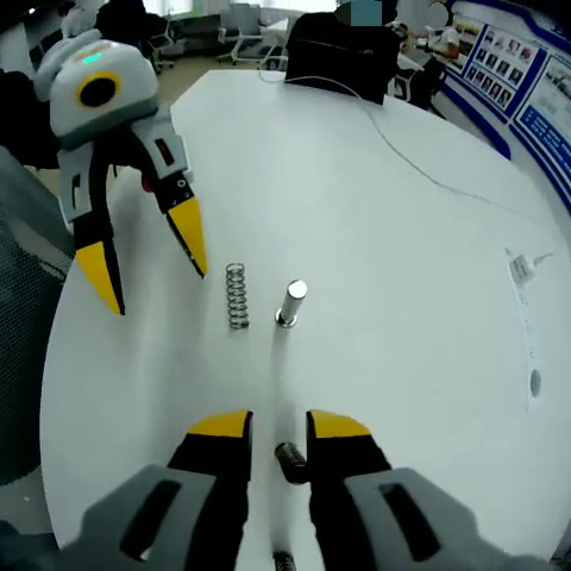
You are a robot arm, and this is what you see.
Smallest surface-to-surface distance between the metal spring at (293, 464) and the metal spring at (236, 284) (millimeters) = 92
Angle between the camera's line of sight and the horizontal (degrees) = 64
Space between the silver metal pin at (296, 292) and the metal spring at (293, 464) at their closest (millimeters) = 88
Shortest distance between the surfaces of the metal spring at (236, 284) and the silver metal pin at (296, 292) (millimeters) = 22
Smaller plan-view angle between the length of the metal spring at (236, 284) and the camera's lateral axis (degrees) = 83
